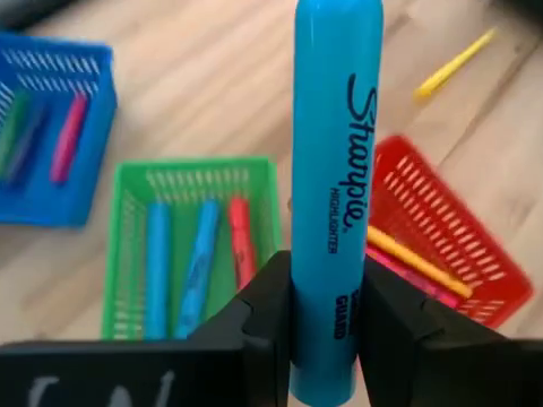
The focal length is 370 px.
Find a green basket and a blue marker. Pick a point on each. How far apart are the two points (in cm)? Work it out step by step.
Green basket: at (184, 181), depth ≈ 27.7 cm
Blue marker: at (339, 24), depth ≈ 6.4 cm
Offset across the image ≈ 8.9 cm
Depth offset = 27.7 − 6.4 = 21.3 cm
Total distance = √(offset across the image² + depth offset²) = √(8.9² + 21.3²) = 23.1 cm
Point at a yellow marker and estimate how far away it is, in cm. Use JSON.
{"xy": [380, 239], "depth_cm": 29.8}
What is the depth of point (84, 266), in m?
0.284
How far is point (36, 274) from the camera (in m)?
0.279
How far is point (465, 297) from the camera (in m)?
0.296
